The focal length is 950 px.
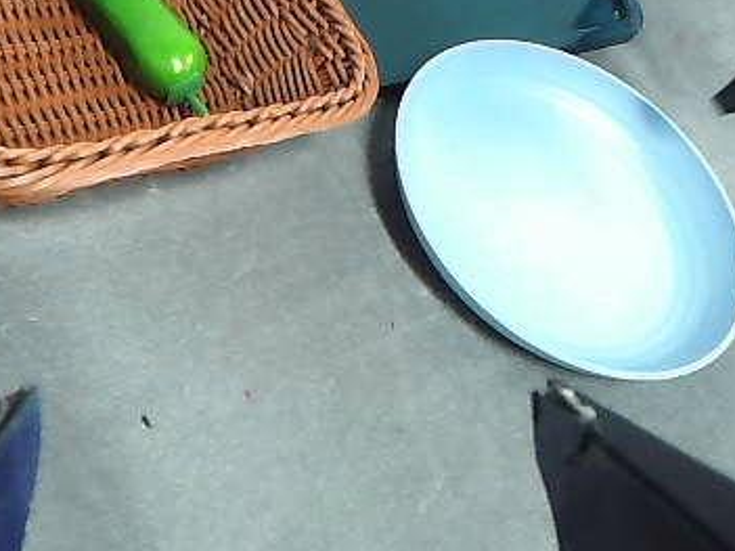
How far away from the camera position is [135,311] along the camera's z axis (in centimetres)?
37.4

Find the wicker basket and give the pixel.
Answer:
[26, 147]

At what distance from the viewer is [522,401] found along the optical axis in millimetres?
433

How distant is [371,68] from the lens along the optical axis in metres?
0.41

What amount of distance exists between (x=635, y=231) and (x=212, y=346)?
0.823 ft

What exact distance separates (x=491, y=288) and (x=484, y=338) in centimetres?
2.7

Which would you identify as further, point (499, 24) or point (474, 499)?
point (499, 24)

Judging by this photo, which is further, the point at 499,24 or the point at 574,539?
the point at 499,24

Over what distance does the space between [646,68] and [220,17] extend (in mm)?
289

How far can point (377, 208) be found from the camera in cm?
45.5

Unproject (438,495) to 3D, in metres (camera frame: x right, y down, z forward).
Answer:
(0.028, 0.088, 0.391)

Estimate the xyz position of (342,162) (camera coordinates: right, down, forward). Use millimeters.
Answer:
(-12, -55, 461)

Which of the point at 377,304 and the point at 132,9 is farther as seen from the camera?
the point at 377,304

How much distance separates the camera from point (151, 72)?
0.39 metres

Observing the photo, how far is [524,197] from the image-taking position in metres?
0.50

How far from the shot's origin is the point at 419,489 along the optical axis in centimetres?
38.9

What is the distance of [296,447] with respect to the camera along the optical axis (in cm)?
37.5

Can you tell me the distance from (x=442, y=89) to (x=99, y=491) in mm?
270
